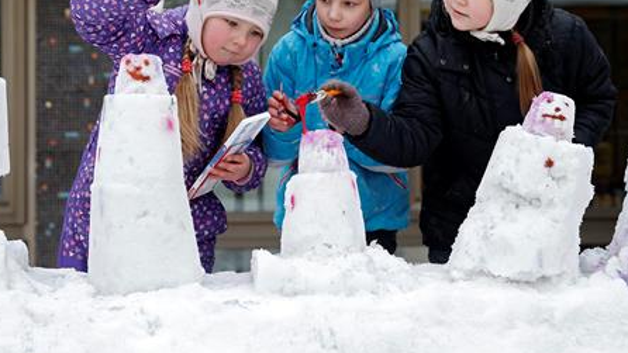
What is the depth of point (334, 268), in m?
4.116
